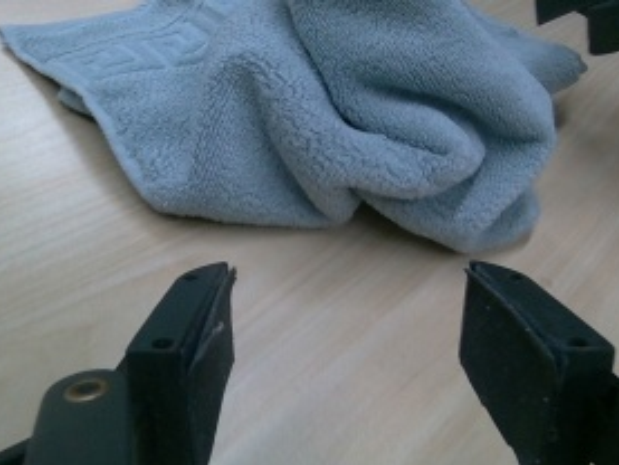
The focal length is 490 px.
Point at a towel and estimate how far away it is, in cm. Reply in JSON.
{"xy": [320, 110], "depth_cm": 18.7}
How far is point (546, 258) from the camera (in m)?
0.24
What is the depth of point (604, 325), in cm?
22.1
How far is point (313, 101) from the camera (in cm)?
18.7
